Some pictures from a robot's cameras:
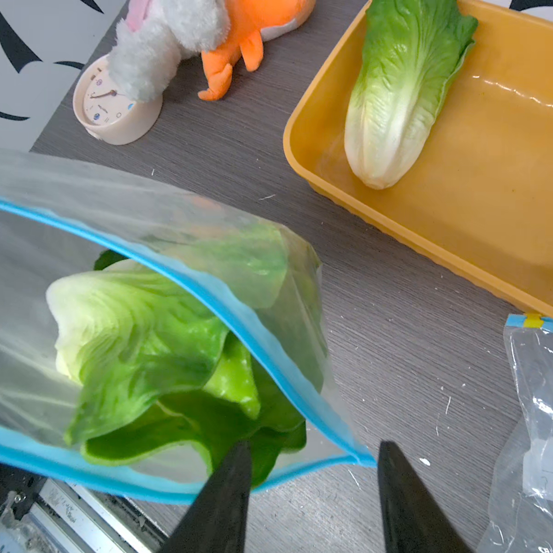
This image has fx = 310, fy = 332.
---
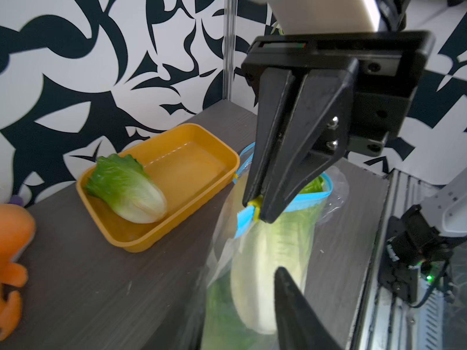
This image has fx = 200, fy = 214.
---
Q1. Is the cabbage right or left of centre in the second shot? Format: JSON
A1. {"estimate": "left"}

